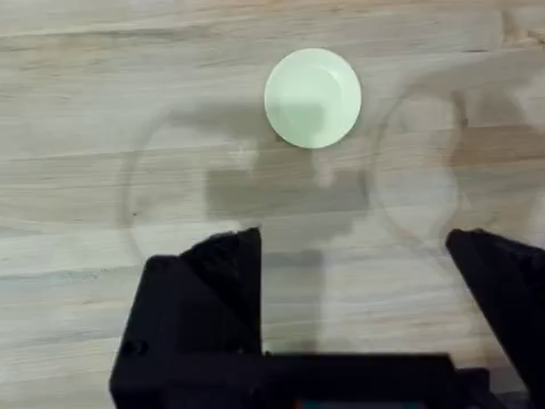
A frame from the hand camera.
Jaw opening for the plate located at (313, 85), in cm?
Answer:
approximately 11.3 centimeters
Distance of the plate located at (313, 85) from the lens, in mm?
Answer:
approximately 488 millimeters
